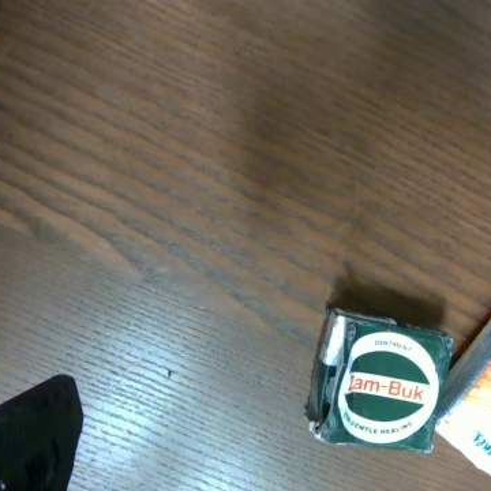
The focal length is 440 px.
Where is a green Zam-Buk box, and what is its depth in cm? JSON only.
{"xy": [383, 360], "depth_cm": 21.4}
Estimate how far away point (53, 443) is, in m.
0.086
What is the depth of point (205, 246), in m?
0.234
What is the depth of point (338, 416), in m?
0.213
